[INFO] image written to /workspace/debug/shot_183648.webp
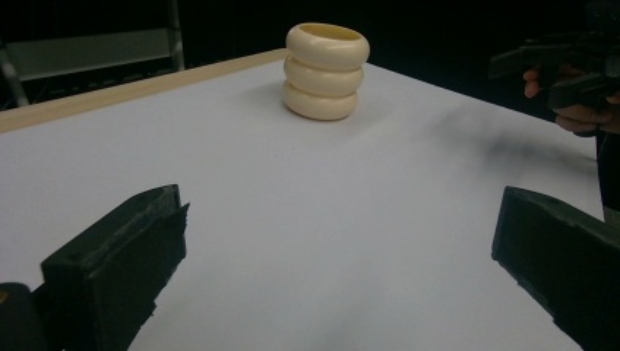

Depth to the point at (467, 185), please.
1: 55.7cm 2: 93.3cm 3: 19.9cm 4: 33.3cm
4
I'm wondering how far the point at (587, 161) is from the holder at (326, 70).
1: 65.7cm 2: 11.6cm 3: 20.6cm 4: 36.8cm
4
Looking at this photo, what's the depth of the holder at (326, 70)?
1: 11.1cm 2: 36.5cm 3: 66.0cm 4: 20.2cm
2
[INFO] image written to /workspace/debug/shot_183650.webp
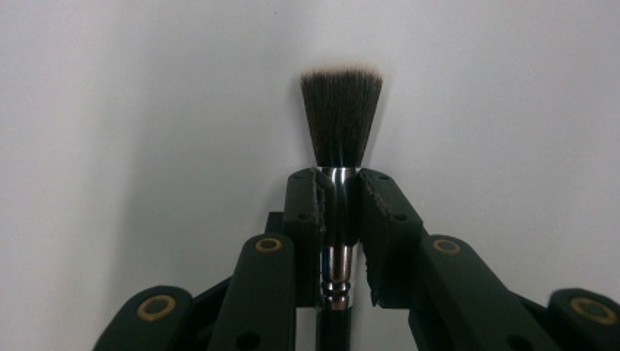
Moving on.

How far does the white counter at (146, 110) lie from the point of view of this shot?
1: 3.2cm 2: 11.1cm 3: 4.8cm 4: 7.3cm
2
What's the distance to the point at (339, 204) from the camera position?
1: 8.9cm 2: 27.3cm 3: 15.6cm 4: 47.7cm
1
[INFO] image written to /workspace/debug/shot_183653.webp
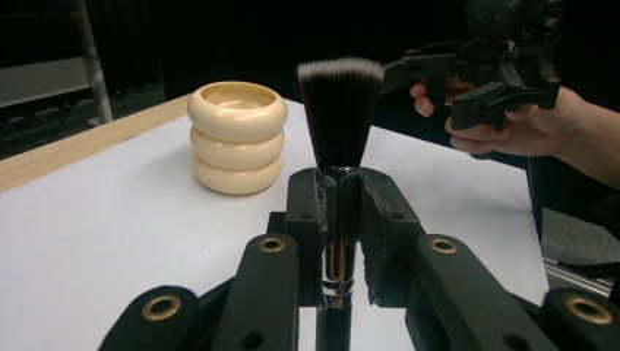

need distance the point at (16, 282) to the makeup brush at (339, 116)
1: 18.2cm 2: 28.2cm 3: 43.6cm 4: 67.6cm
2
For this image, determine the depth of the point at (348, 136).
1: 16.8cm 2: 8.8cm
2
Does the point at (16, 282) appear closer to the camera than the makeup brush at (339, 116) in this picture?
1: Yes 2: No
2
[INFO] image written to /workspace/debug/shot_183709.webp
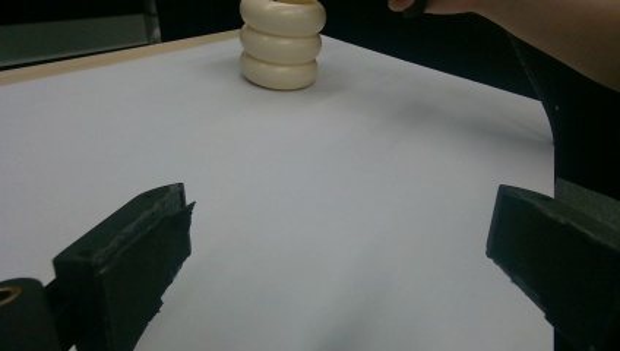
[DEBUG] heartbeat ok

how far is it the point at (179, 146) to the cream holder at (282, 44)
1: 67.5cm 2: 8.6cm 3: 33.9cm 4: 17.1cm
4
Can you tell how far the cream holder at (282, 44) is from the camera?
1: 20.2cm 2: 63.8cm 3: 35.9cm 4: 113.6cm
3
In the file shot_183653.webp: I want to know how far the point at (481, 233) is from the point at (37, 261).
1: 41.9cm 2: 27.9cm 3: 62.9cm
1
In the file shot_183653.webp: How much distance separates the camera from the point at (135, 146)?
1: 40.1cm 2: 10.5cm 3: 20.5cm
1
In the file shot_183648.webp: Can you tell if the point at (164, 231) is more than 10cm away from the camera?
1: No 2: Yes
1
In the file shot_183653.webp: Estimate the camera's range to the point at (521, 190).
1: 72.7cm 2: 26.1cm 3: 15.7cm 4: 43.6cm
4
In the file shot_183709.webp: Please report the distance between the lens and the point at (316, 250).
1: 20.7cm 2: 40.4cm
1
